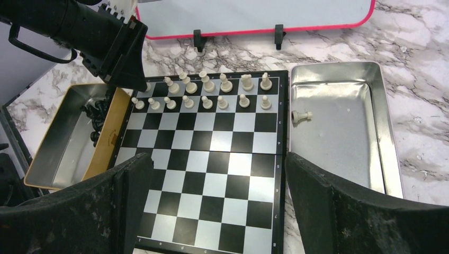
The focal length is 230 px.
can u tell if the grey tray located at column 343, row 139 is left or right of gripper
Right.
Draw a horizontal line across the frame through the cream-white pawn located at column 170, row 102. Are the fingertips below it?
Yes.
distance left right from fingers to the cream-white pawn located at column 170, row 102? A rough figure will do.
87 mm to the left.
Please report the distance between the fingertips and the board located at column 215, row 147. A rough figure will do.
191 mm.
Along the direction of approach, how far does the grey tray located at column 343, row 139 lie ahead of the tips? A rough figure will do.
108 mm.
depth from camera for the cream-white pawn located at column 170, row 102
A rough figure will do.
389 mm.
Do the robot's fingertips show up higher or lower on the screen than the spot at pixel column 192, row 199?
Higher.
